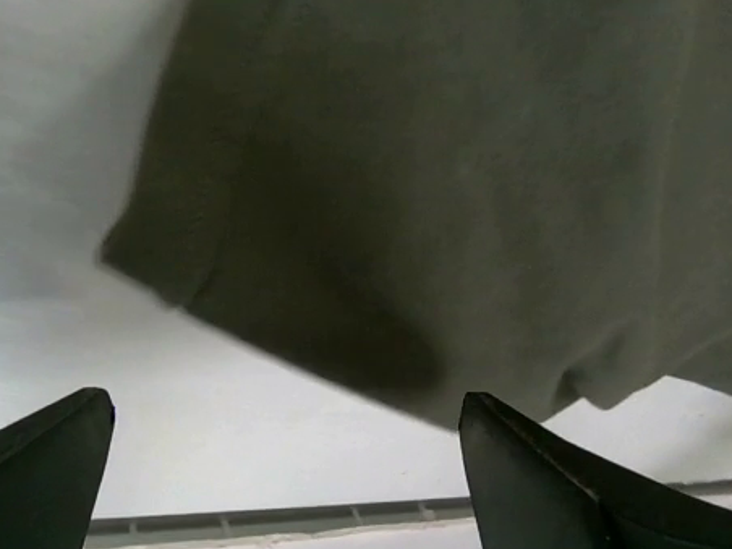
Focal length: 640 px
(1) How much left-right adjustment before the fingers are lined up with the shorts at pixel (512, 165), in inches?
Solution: 2.2 right
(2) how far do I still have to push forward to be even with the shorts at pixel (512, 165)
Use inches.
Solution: 2.0
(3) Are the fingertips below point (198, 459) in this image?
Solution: no
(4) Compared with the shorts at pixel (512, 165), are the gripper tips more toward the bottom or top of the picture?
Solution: bottom
